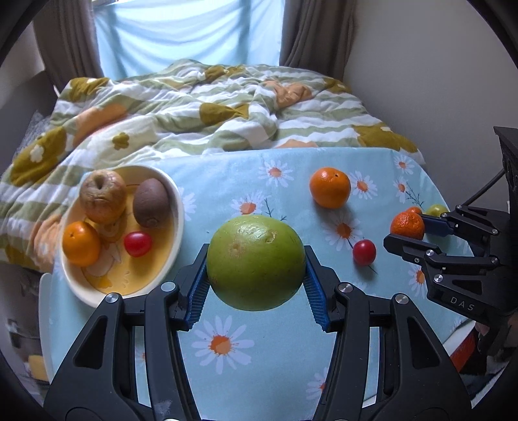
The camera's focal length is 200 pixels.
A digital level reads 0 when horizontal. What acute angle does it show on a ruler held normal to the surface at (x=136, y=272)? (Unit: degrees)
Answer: Roughly 89°
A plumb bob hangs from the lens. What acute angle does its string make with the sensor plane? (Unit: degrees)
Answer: Roughly 59°
